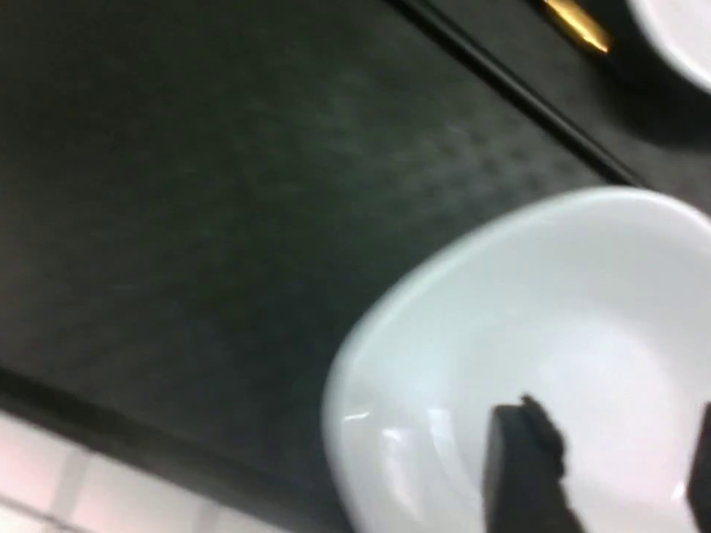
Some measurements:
### does the glossy white dish at (543, 296) exceed 40 centimeters in distance from the camera
(yes/no)
If something is missing from the image, reply N/A.
No.

